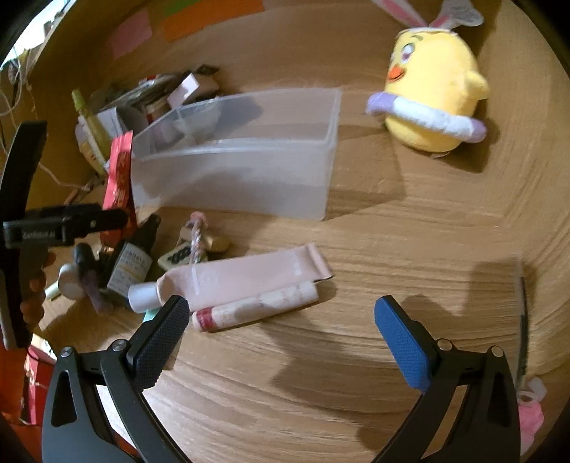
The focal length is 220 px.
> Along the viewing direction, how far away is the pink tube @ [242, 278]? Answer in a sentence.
The pink tube @ [242, 278] sits 14.7 cm from the camera.
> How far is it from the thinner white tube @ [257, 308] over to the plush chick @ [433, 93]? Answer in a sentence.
The estimated distance from the plush chick @ [433, 93] to the thinner white tube @ [257, 308] is 26.0 cm.
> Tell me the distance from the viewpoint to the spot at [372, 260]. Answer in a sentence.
The spot at [372, 260] lies at roughly 15.4 cm from the camera.
